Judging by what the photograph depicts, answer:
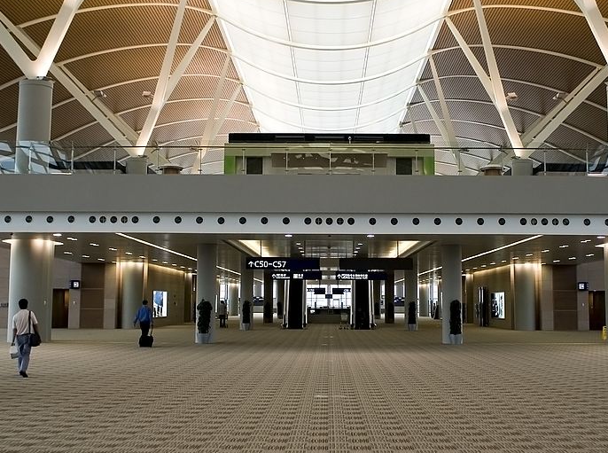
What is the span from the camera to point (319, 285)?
2909 inches

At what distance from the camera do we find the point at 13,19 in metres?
30.8

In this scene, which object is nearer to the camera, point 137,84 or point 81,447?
point 81,447

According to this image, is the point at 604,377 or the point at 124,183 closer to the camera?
the point at 604,377

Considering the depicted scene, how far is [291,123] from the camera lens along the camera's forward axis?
199 ft

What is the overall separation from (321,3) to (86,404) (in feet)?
86.9

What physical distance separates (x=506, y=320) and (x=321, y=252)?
13807mm

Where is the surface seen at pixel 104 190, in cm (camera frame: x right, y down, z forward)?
(-604, -110, 2167)

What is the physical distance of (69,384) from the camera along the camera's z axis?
1283 centimetres

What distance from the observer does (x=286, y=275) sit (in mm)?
31573

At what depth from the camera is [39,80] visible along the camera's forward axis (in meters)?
24.7

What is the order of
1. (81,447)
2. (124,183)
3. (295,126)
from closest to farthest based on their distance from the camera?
(81,447) → (124,183) → (295,126)

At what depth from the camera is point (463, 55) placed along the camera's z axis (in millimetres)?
40861

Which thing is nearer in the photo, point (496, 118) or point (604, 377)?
point (604, 377)

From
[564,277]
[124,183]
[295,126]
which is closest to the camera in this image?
[124,183]

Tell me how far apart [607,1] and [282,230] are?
1812 centimetres

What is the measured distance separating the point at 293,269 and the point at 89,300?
15.7 m

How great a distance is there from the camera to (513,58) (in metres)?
38.3

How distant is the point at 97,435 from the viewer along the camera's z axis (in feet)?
25.8

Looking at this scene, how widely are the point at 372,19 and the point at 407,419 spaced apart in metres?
30.7

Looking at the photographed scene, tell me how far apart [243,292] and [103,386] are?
28.3m

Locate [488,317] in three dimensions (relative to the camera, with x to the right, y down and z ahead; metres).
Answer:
(12.01, 5.93, 45.32)

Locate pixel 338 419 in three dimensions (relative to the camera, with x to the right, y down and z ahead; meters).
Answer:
(0.44, 2.49, 9.03)
